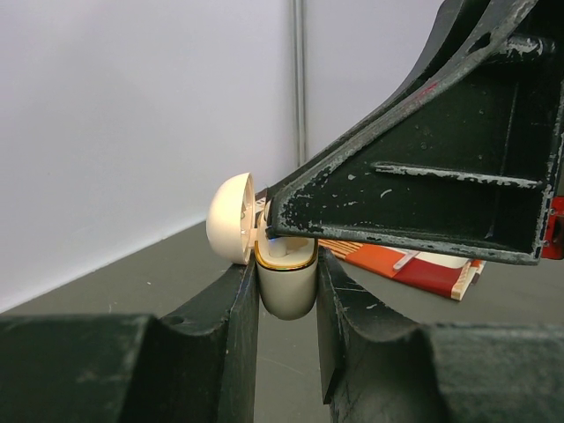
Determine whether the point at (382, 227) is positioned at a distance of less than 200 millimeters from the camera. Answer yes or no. yes
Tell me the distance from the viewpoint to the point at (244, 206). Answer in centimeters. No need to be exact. 12 centimeters
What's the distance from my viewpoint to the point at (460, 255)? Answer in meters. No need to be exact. 0.10 meters
